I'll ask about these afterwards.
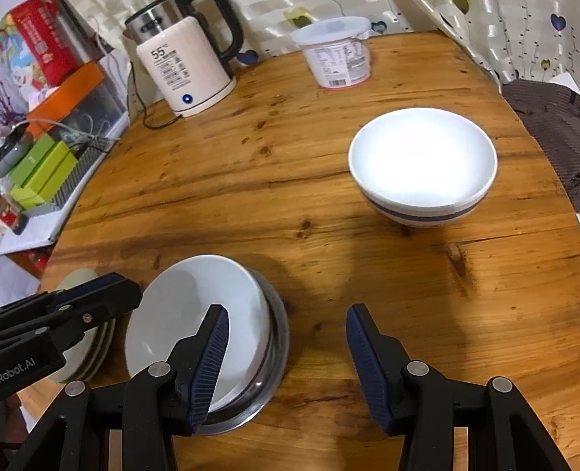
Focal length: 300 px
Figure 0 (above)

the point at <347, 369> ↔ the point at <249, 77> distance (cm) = 56.0
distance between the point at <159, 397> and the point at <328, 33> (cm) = 40.8
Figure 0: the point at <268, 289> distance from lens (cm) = 19.3
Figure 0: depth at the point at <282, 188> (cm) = 30.8
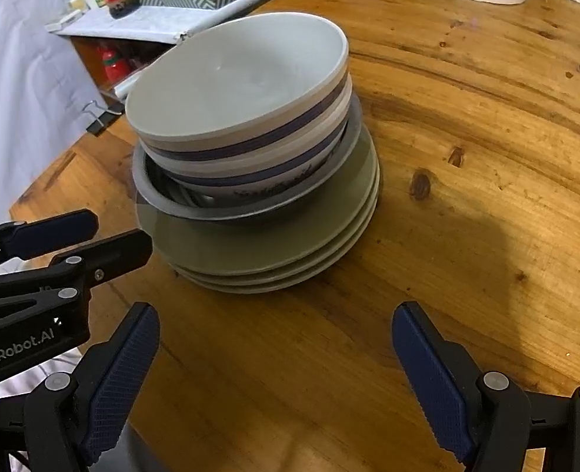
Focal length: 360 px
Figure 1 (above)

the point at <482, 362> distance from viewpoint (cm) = 15.4
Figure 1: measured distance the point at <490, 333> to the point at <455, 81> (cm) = 22.0
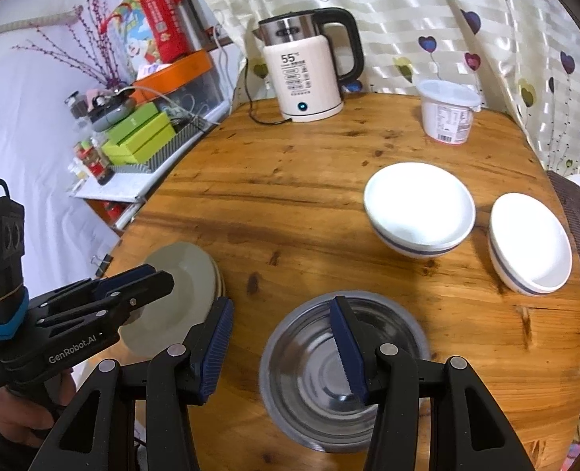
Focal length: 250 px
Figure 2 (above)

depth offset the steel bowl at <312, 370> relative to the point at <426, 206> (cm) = -4.0
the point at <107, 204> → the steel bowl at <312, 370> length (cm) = 113.2
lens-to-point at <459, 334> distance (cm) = 17.3
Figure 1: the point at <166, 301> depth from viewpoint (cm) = 20.8
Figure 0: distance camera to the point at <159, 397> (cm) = 6.6
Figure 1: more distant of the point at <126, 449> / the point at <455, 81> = point at <455, 81>
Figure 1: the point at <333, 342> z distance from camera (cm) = 17.7
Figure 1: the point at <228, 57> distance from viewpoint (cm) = 18.7
